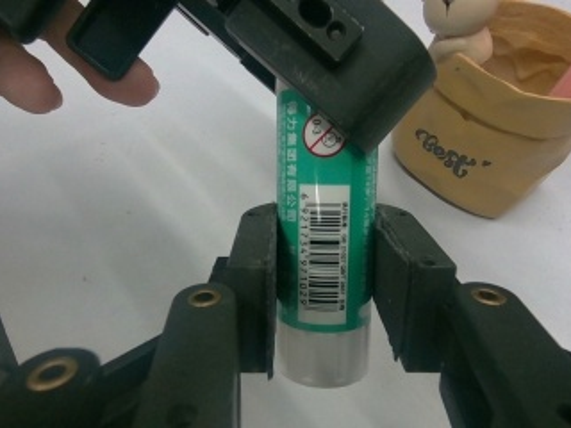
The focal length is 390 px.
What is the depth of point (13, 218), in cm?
21.0
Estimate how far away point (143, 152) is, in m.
0.236
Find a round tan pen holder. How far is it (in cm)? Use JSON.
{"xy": [486, 134], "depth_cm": 16.2}
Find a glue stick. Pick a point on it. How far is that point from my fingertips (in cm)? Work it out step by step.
Where the fingertips would meet: at (320, 235), depth: about 11.2 cm
Glue stick: at (325, 170), depth: about 8.4 cm
Forward = object depth - fingertip depth = 8.4 - 11.2 = -2.8 cm
Right of the fingertips: about -0.1 cm
Down from the fingertips: about -1.6 cm
Distance = sqrt(forward^2 + right^2 + down^2) = sqrt((-2.8)^2 + (-0.1)^2 + (-1.6)^2) = 3.2 cm
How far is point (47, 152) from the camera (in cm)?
23.9
